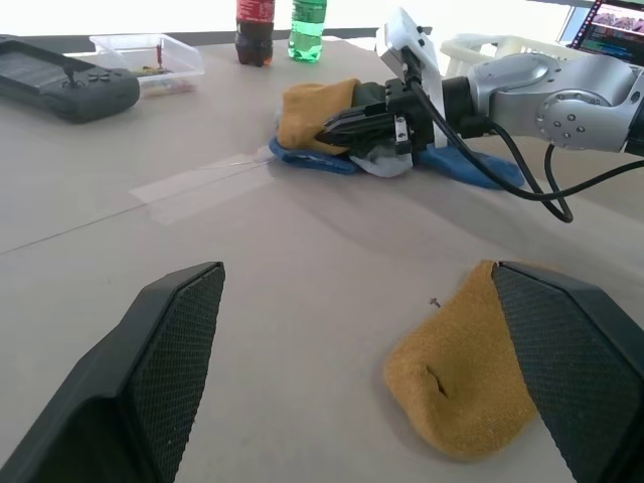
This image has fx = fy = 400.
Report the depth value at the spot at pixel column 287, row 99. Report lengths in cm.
44.0 cm.
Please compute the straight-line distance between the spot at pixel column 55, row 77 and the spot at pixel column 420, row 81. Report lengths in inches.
14.9 in.
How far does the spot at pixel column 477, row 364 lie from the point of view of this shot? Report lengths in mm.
212 mm.
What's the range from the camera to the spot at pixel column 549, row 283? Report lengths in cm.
7.9 cm.
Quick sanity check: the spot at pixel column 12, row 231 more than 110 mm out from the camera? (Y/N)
Y.
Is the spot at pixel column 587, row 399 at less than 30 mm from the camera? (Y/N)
N.
